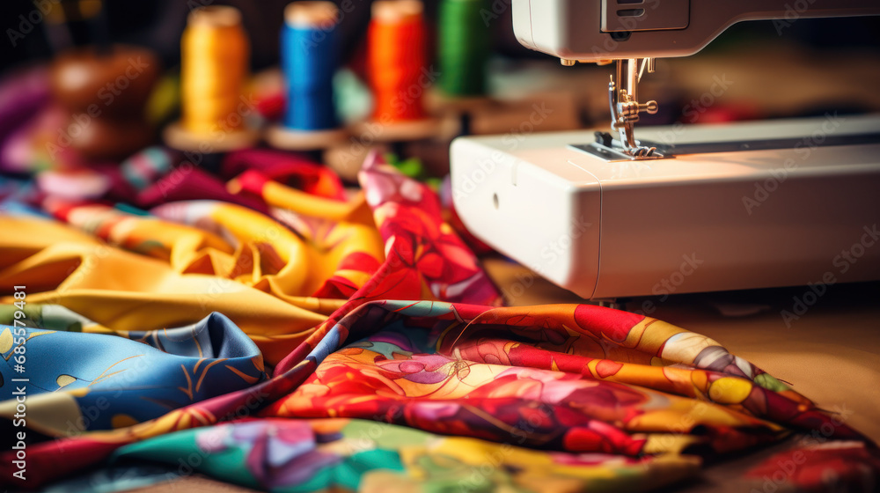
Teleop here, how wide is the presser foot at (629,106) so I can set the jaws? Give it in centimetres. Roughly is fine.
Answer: roughly 2cm
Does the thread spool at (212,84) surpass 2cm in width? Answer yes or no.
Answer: yes
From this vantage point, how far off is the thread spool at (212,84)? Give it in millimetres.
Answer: Close to 692mm.
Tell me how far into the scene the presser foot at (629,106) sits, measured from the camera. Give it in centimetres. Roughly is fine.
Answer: 47cm from the camera.
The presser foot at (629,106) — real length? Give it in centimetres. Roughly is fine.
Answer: Estimated 4cm.
